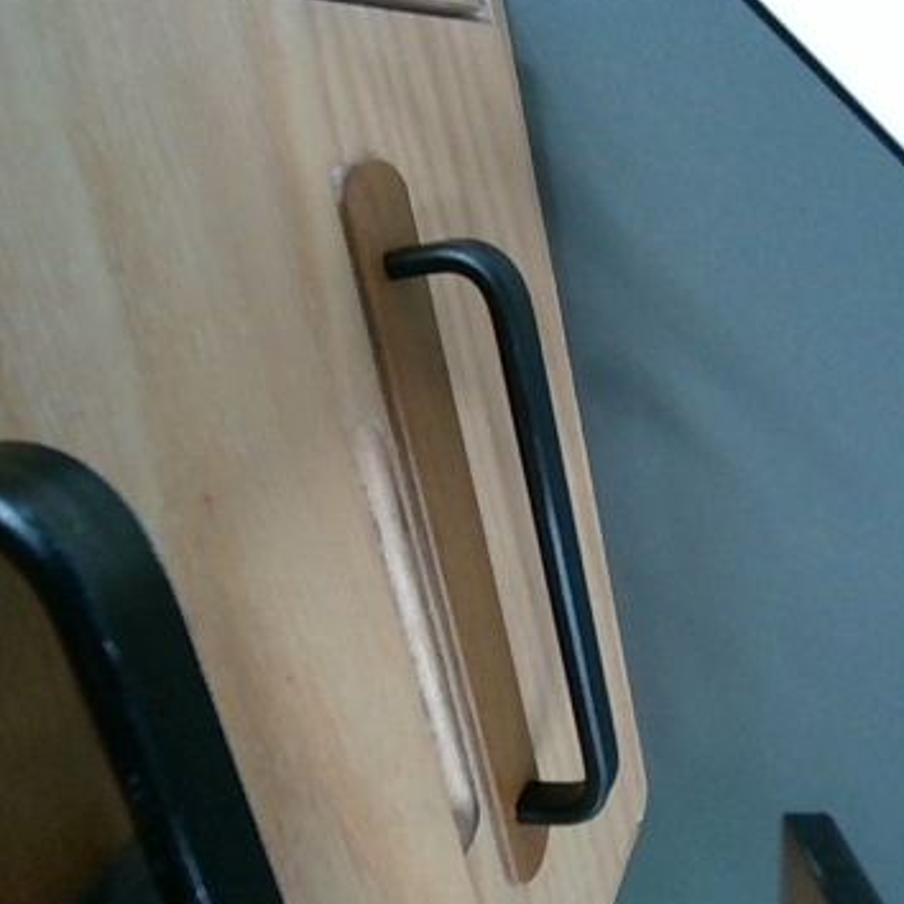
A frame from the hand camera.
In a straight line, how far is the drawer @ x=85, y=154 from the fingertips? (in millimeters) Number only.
123
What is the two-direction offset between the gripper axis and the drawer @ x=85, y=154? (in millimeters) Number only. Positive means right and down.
[-62, -106]
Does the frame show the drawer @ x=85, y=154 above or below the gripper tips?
above
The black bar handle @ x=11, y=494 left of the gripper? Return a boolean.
true
